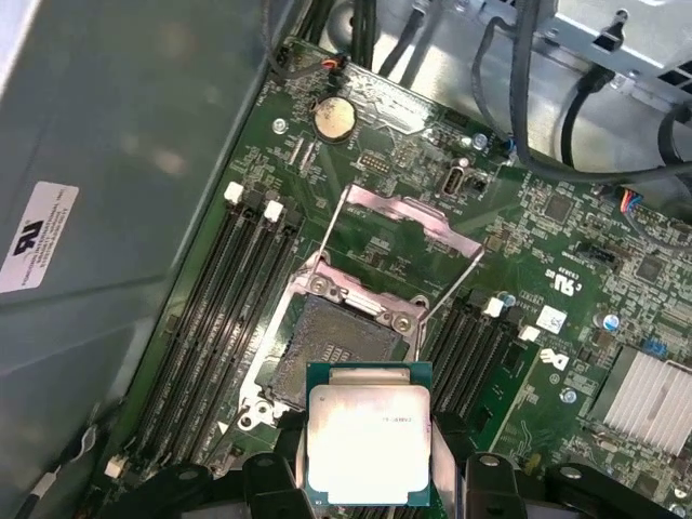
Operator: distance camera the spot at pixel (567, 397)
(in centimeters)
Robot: Estimated at 22.6 cm.
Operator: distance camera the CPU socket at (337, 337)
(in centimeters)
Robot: Estimated at 22.0 cm.
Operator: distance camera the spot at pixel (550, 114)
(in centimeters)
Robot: Estimated at 23.2 cm.
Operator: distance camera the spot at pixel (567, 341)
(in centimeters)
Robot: Estimated at 22.6 cm.
